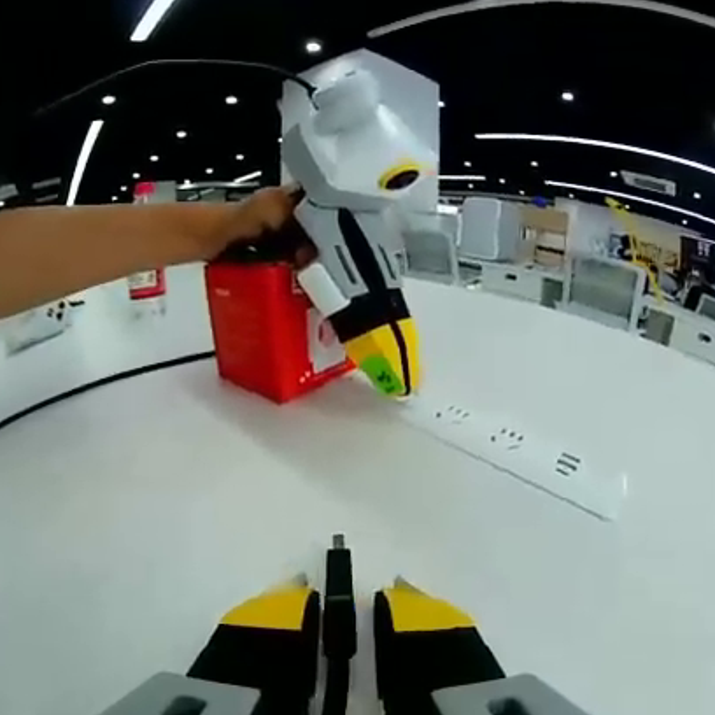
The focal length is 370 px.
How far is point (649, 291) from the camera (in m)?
1.419
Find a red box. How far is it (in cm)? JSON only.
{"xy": [274, 326], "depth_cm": 23.5}
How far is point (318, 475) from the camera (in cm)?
19.1
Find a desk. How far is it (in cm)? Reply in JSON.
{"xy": [93, 561], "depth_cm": 12.6}
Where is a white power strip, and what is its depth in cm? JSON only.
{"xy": [523, 442], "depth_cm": 22.0}
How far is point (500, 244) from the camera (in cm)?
198.9
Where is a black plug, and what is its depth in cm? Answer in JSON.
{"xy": [339, 582], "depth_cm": 10.9}
